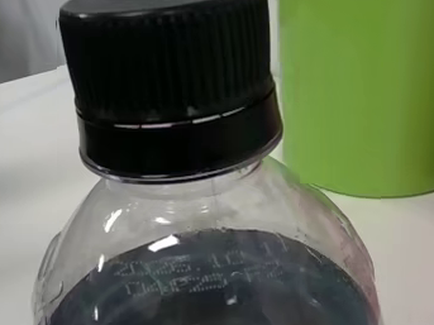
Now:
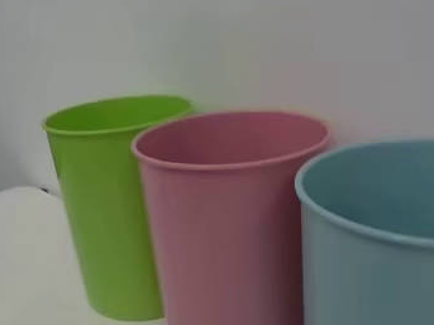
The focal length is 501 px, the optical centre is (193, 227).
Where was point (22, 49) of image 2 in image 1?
out of view
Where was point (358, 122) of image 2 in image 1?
out of view
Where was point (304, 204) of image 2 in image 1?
out of view
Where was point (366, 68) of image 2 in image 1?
out of view
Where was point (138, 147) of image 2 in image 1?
out of view
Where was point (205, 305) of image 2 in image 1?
out of view
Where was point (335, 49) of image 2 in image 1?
out of view
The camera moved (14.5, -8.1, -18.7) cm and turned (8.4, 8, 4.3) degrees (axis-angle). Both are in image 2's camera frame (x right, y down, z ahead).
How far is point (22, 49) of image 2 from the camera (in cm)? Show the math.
In image 1: out of view, so can't triangulate
Depth by eye: about 84.4 cm
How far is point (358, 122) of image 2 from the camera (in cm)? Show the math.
In image 1: out of view, so can't triangulate
Depth by eye: about 43.6 cm
